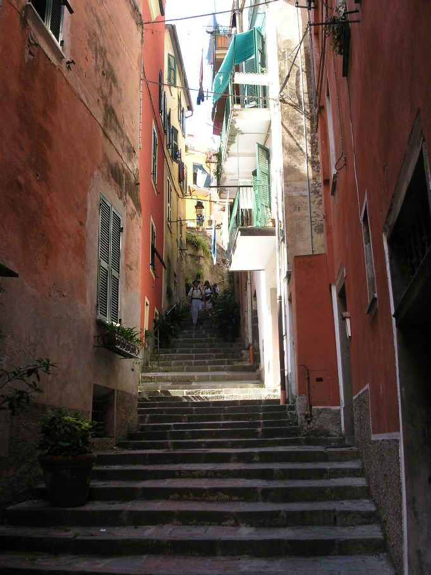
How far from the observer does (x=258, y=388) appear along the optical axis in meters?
12.5

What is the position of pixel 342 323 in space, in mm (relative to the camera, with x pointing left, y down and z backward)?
(-1779, 503, -8352)

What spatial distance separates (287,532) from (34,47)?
5.63 meters

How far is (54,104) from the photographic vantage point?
7035 millimetres

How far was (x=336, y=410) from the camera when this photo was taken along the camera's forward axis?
869 cm

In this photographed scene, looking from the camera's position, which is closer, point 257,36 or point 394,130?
point 394,130

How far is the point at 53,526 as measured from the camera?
567 cm

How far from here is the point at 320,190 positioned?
36.7ft

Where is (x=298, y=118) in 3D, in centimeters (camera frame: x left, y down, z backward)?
(-164, -333, -1179)

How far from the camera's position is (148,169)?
17141mm

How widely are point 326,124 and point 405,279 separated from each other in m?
5.49

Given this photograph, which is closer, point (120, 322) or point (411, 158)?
point (411, 158)

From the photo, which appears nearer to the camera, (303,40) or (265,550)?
(265,550)

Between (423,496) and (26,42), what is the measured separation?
228 inches

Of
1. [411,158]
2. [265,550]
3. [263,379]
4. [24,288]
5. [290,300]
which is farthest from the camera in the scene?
[263,379]

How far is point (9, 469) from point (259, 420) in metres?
4.70

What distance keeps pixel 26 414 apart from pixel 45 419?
0.79 feet

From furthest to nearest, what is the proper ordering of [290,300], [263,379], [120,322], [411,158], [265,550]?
[263,379] → [290,300] → [120,322] → [265,550] → [411,158]

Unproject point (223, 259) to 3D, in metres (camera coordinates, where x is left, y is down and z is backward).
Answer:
(-0.43, -1.52, -32.75)

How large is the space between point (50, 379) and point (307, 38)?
29.3 ft

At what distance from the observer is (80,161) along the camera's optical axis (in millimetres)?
7762

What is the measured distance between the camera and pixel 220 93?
1488 centimetres

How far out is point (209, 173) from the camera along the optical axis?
3881 centimetres
